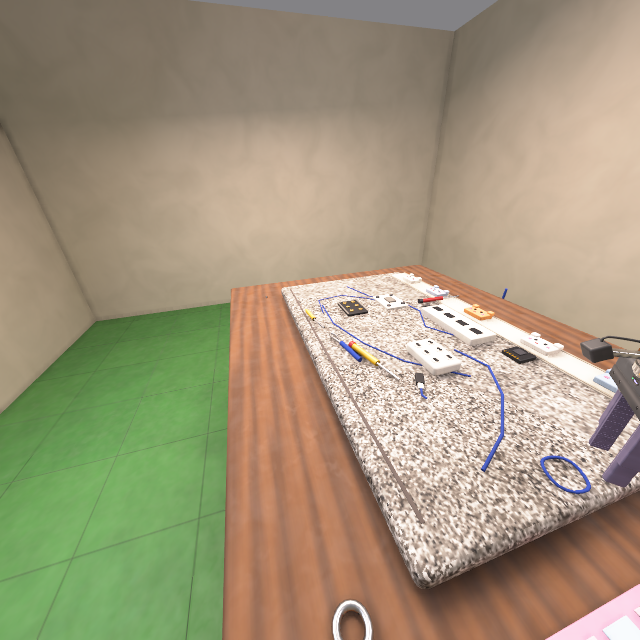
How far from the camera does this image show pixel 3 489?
124.6 cm

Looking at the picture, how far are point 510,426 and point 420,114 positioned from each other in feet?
11.38

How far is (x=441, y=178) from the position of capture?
10.228 feet

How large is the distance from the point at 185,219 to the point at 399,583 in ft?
10.11

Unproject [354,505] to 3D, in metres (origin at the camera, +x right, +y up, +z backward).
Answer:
(0.064, -0.343, -0.485)

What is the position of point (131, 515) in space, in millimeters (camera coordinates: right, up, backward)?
(-807, -837, -1125)

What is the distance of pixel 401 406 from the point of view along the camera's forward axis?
0.63 metres

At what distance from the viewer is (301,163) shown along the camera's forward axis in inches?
108.74

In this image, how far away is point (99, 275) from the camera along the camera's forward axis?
2.68 meters

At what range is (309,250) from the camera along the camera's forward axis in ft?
10.46

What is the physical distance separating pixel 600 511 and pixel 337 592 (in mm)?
479

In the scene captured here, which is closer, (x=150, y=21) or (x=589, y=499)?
(x=589, y=499)

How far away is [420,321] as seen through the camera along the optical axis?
1.01m

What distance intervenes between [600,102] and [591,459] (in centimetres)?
246.0

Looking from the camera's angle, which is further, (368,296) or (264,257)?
(264,257)

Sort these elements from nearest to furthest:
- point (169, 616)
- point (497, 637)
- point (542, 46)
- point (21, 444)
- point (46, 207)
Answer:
point (497, 637), point (169, 616), point (21, 444), point (542, 46), point (46, 207)

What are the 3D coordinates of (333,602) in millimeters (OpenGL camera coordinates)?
(19, -402, -374)

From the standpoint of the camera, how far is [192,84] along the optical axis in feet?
7.44

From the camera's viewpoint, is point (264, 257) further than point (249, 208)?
Yes

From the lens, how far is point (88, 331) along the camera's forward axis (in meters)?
2.65

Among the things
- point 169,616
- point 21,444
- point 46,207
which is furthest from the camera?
point 46,207

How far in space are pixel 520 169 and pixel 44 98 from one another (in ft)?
12.85

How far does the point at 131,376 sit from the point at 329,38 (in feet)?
11.07
